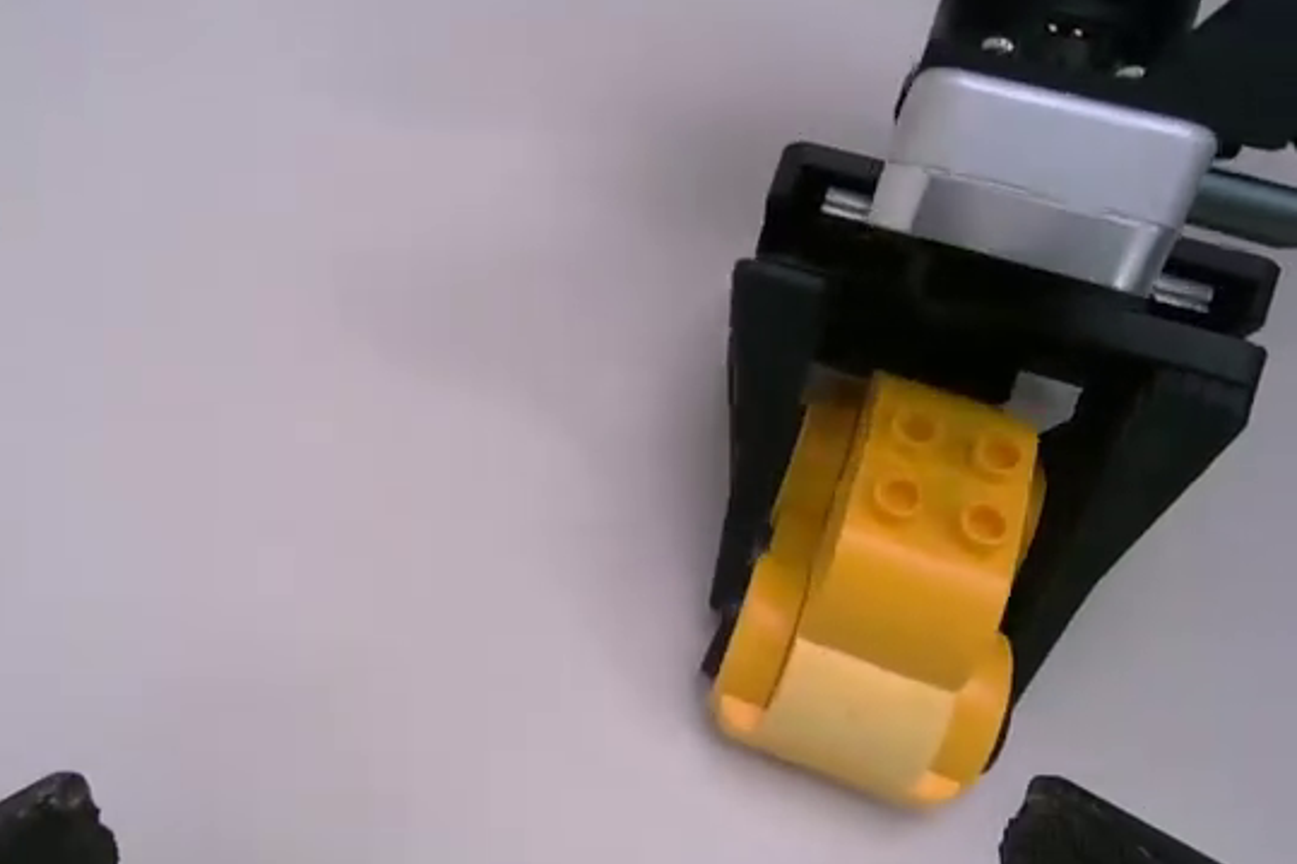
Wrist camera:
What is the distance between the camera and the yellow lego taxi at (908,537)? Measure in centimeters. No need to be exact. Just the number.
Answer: 18
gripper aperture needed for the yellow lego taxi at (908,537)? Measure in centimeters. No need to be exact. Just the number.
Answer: 5
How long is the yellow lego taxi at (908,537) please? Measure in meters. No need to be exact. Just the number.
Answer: 0.08
